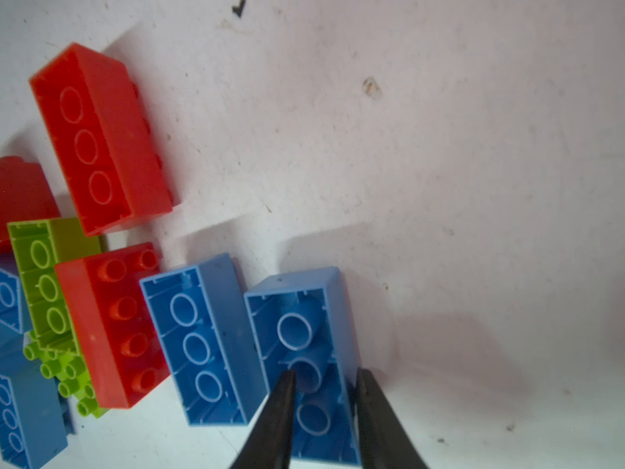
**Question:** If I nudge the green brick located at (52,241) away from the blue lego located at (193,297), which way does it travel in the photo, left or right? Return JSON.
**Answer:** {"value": "left"}

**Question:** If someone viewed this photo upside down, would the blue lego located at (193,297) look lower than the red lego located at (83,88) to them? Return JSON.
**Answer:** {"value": "no"}

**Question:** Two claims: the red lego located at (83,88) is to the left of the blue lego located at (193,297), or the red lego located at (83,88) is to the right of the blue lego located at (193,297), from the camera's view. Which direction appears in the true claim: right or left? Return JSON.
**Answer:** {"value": "left"}

